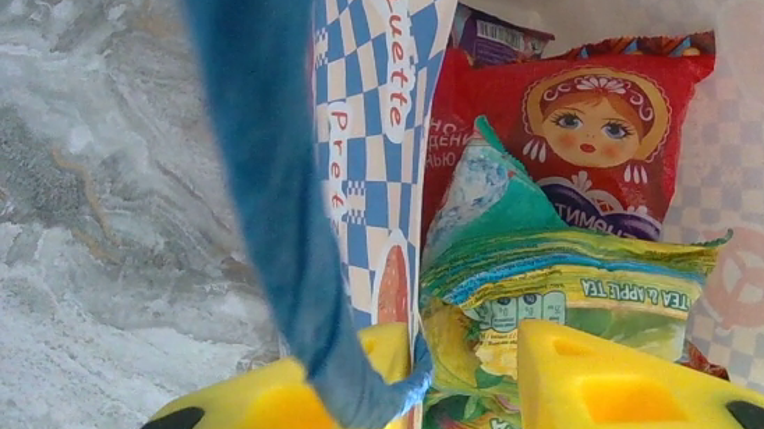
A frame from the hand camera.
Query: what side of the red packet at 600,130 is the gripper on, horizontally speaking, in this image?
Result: Left
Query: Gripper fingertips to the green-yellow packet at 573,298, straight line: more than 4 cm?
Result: Yes
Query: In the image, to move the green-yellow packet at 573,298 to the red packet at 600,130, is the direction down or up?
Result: Up
